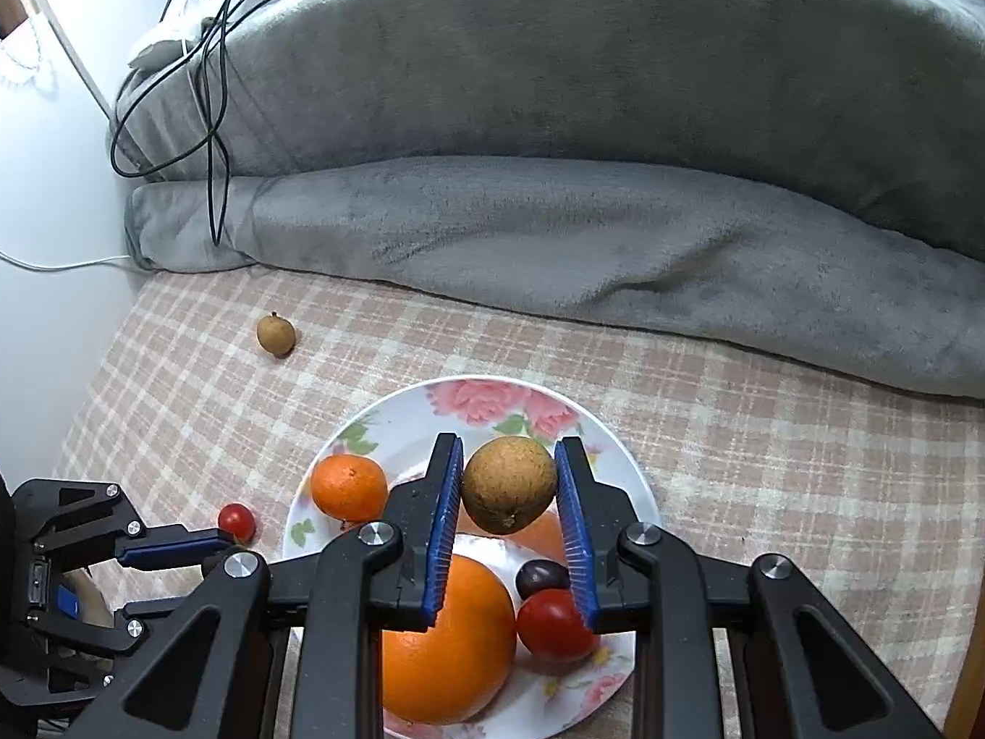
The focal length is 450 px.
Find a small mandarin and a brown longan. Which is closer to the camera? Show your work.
Small mandarin: at (349, 488), depth: about 17.8 cm
Brown longan: at (509, 484), depth: about 10.6 cm
Comparison: 10.6 < 17.8
Closer: brown longan
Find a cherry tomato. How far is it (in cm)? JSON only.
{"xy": [237, 522], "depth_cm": 21.7}
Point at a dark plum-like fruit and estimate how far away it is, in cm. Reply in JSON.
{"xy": [541, 575], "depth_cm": 16.7}
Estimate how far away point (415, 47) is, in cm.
20.1
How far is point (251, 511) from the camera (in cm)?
23.7
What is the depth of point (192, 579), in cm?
21.2
